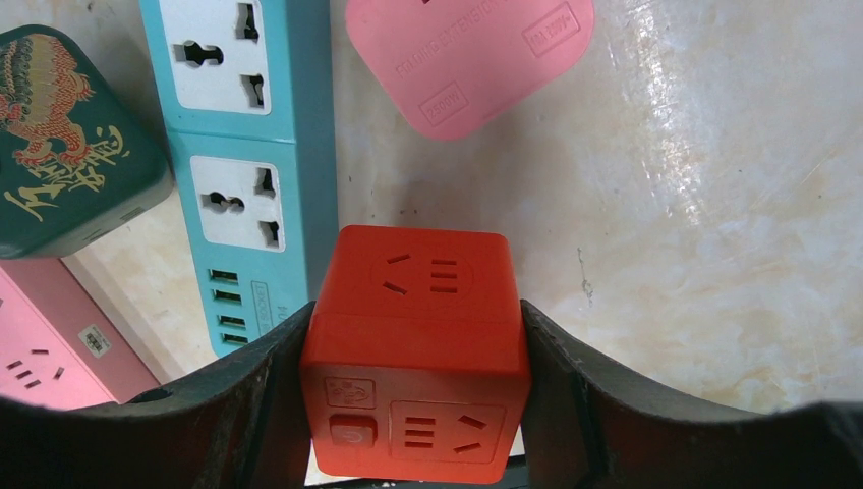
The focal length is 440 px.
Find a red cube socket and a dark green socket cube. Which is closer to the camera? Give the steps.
Red cube socket: pixel (414, 369), depth ≈ 10.8 cm
Dark green socket cube: pixel (84, 175), depth ≈ 13.6 cm
Depths: 10.8 < 13.6
Closer to the camera: red cube socket
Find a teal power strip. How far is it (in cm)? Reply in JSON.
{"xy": [241, 56], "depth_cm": 13.4}
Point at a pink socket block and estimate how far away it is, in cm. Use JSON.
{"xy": [459, 55], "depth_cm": 13.3}
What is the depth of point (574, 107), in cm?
15.0
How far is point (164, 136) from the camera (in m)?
0.185
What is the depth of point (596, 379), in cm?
8.3
